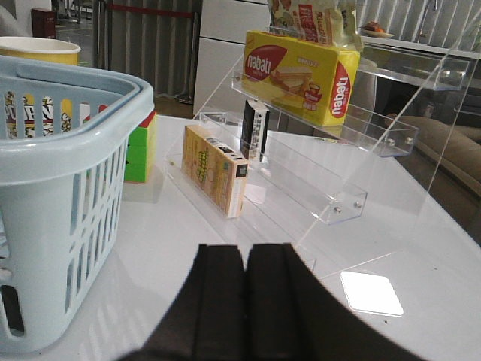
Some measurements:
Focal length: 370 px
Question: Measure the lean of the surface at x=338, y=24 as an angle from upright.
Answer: 9°

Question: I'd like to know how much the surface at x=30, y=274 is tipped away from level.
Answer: 81°

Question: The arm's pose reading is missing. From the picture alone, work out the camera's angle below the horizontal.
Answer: 25°

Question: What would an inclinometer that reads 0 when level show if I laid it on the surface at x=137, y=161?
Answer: 87°

